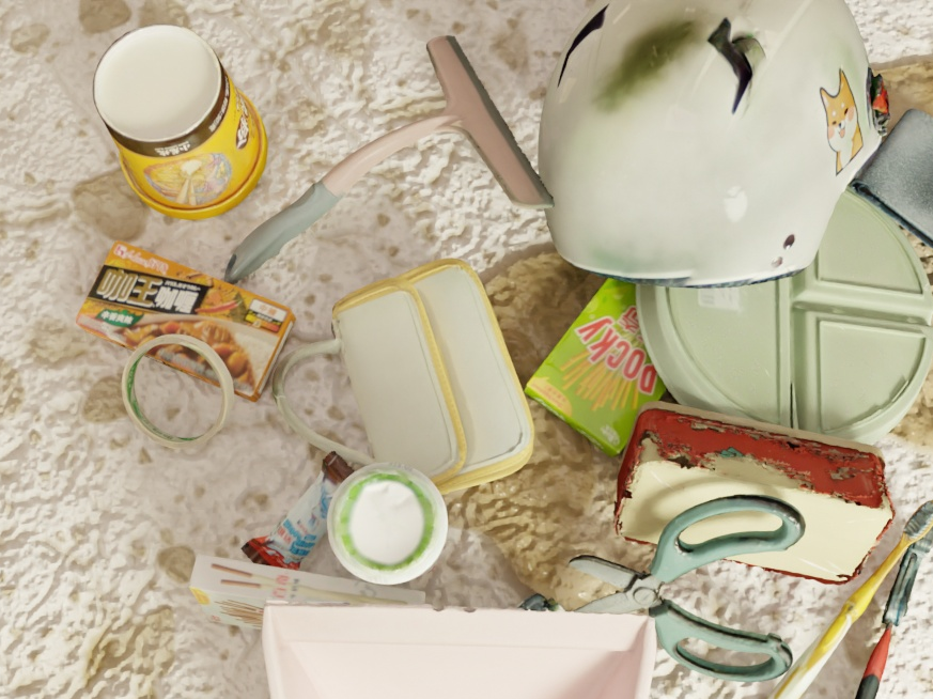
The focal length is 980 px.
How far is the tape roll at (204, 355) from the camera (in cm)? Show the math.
Edges: (121, 393), (235, 394)
Physical size across the view ≈ 8.5 cm
Size in the image = √((235 - 121)² + (394 - 393)²) = 114 px
Distance = focal length · physical size / size in the image = 980 · 8.5 / 114 = 73.1 cm
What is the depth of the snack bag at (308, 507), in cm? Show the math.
Edges: (347, 463), (255, 563)
Physical size across the view ≈ 9.9 cm
Size in the image = √((347 - 255)² + (563 - 463)²) = 136 px
Distance = focal length · physical size / size in the image = 980 · 9.9 / 136 = 71.3 cm
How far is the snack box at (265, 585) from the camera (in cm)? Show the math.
Edges: (193, 564), (425, 603)
Physical size across the view ≈ 16.2 cm
Size in the image = √((425 - 193)² + (603 - 564)²) = 235 px
Distance = focal length · physical size / size in the image = 980 · 16.2 / 235 = 67.6 cm
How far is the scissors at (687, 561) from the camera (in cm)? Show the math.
Edges: (570, 561), (791, 663)
Physical size across the view ≈ 16.4 cm
Size in the image = √((791 - 570)² + (663 - 561)²) = 243 px
Distance = focal length · physical size / size in the image = 980 · 16.4 / 243 = 66.1 cm
